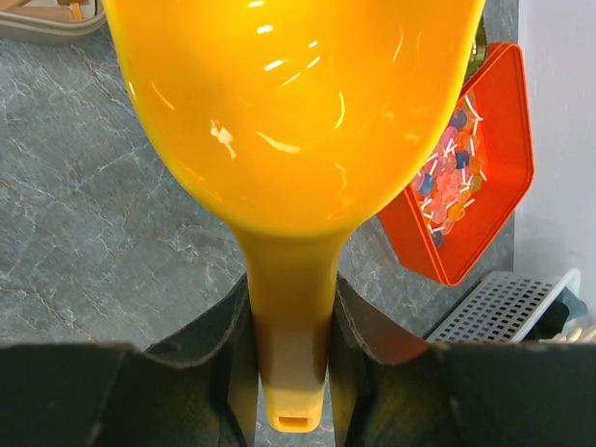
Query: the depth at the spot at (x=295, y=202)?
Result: Approximately 76 millimetres.
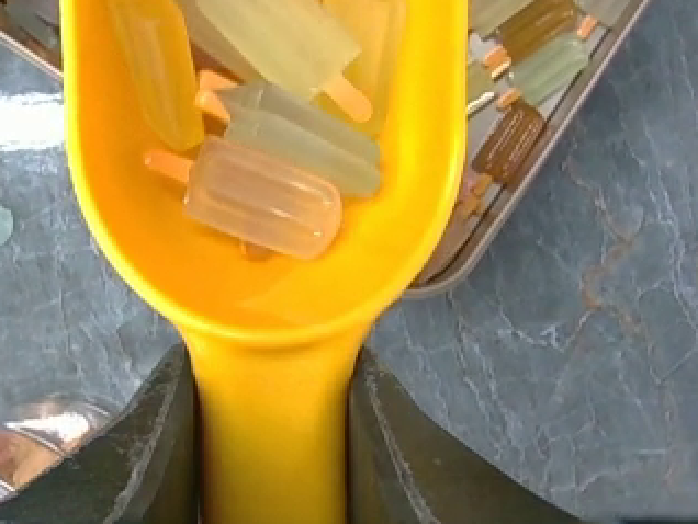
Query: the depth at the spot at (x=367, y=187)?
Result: Approximately 135 millimetres.
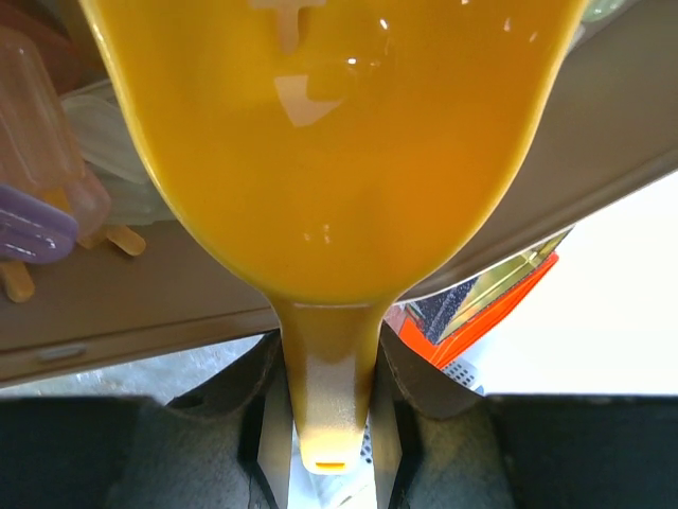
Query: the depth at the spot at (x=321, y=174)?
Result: Approximately 74 millimetres.
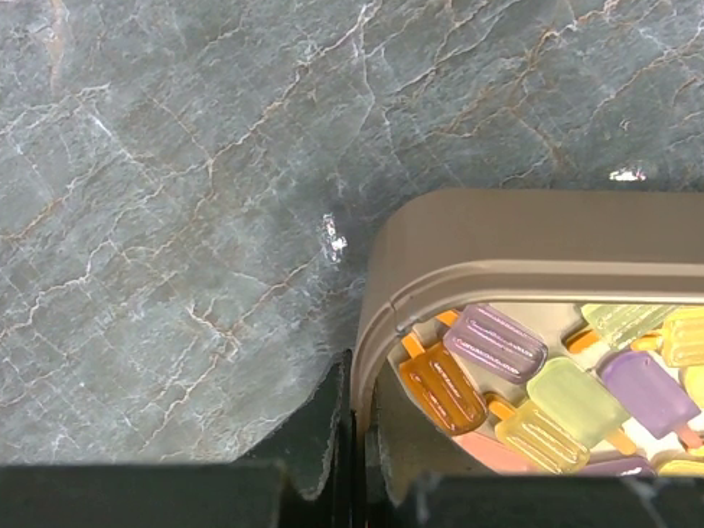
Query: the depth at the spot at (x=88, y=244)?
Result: Approximately 187 millimetres.
